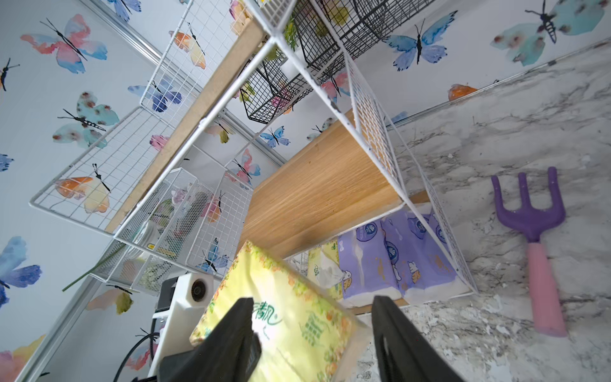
- the yellow flower-print tissue pack separation from fingertips (cm): 6
- the purple fork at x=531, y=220 distance from fingertips (cm): 39
